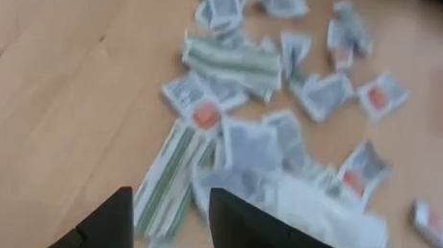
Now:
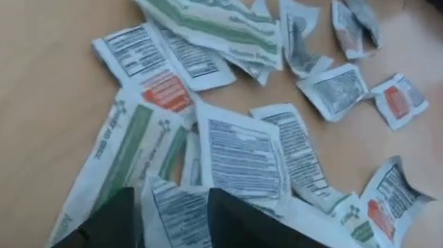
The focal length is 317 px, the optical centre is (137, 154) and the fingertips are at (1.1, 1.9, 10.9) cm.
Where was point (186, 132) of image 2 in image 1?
[216, 139]
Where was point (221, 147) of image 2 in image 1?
[238, 144]
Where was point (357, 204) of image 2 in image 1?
[334, 173]
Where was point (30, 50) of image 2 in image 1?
[128, 99]
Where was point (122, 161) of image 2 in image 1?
[178, 158]
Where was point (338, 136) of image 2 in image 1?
[325, 128]
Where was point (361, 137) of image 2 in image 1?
[344, 127]
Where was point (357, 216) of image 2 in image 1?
[332, 181]
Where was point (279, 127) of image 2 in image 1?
[278, 128]
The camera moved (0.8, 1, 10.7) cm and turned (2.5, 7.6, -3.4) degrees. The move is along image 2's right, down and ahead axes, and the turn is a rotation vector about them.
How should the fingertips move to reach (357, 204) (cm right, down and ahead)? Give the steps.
Match in image 1: (334, 173)
Lens distortion: small
Corrected for the turn = (334, 173) rotated by (-2.5, -7.6, 3.4) degrees = (279, 195)
Parallax in x = 279 − 357 = -78 px
Pixels from centre = 279 − 137 = 142 px
Depth = (focal length × move right − pixels from centre × move ahead) / parallax = (317 × 0.8 − 142 × 10.7) / (-78) = (253.6 − 1519.4) / (-78) = -1265.8 / (-78) = 16.2 cm
Right of the camera ≈ 11.4 cm
Down from the camera ≈ 2.6 cm
Offset = (right, down, depth) − fingertips = (11.4, 2.6, 16.2) − (1.1, 1.9, 10.9) = (10.3, 0.7, 5.3) cm
If I closed now, would that point be between the fingertips? no
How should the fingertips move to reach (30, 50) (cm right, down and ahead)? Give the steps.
Match in image 1: (128, 99)
Lens distortion: small
Corrected for the turn = (128, 99) rotated by (-2.5, -7.6, 3.4) degrees = (89, 111)
Parallax in y = 111 − 50 = 61 px
Pixels from centre = 111 − 154 = -43 px
Depth = (focal length × move down − pixels from centre × move ahead) / parallax = (317 × 1 − (-43) × 10.7) / 61 = (317 − (-460.1)) / 61 = 777.1 / 61 = 12.7 cm
Right of the camera = (x − centre x) × depth / focal length = (30 − 137) × 12.7 / 317 = -4.3 cm
Down from the camera = (y − centre y) × depth / focal length = (50 − 154) × 12.7 / 317 = -4.2 cm
Offset = (right, down, depth) − fingertips = (-4.3, -4.2, 12.7) − (1.1, 1.9, 10.9) = (-5.4, -6.1, 1.8) cm
If I closed now, would that point be between the fingertips? no
